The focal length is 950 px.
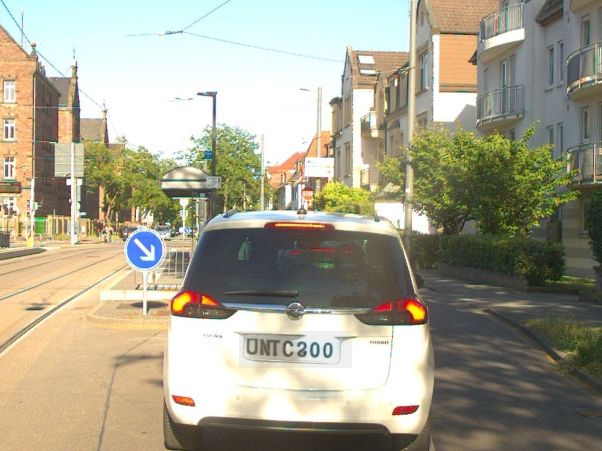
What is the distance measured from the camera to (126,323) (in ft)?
47.2

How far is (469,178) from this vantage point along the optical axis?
30.5 meters

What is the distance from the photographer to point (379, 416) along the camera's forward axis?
18.9 feet

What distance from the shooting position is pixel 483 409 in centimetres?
841

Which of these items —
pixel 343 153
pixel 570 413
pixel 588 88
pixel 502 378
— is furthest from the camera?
pixel 343 153

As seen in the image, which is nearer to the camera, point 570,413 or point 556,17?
point 570,413

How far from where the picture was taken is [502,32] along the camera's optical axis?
36696mm

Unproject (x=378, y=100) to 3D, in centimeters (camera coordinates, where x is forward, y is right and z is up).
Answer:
(6661, 543, 835)

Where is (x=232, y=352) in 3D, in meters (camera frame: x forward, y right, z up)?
(5.86, -0.43, -0.75)

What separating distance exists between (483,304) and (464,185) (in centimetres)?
1061

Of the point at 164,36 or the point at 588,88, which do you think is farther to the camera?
the point at 588,88

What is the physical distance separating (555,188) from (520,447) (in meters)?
28.2

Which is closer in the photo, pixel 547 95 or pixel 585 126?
pixel 585 126

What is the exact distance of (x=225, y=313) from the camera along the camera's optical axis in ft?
19.3

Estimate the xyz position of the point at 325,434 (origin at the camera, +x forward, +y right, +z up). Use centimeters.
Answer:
(691, 18, -146)

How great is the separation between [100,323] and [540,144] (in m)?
24.1

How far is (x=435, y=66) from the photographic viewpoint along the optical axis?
165 feet

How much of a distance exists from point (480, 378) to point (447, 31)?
4183 centimetres

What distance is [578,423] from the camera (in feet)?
26.2

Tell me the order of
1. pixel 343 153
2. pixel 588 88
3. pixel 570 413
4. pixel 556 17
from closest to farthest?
pixel 570 413 < pixel 588 88 < pixel 556 17 < pixel 343 153

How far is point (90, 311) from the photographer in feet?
54.1

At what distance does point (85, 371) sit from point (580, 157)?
21.8 meters

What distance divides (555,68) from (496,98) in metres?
5.11
